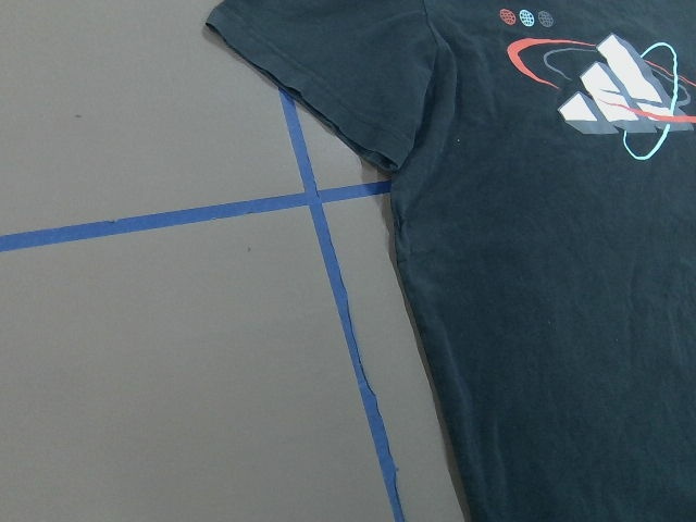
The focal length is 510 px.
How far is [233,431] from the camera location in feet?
1.002

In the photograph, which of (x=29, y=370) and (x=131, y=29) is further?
(x=131, y=29)

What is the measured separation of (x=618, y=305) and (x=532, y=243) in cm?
9.0

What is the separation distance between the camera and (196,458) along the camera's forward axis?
29.6cm

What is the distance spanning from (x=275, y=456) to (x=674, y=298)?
362 mm

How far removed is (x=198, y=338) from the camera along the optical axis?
0.315 meters

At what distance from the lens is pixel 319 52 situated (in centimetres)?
39.9

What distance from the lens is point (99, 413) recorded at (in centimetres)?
28.7

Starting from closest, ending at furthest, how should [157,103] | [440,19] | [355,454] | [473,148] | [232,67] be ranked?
[355,454] < [157,103] < [232,67] < [473,148] < [440,19]

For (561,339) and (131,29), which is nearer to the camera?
(131,29)

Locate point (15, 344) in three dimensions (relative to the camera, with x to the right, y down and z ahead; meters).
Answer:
(-0.188, 0.045, 0.285)

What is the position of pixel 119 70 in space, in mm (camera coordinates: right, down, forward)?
(-158, -134, 349)

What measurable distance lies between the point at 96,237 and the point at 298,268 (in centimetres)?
12.8

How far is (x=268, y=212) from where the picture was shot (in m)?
0.352

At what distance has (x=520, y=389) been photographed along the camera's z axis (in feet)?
1.205

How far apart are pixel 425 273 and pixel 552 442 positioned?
0.497ft

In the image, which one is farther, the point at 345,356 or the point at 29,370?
the point at 345,356

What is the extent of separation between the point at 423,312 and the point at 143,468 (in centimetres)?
20.3

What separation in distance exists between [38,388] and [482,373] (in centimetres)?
28.1

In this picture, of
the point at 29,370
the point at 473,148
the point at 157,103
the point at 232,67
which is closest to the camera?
the point at 29,370

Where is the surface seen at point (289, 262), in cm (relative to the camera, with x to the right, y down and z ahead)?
(-4.0, -0.1, 34.6)

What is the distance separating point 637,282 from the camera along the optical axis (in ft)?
1.410

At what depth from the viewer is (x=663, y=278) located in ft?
1.441
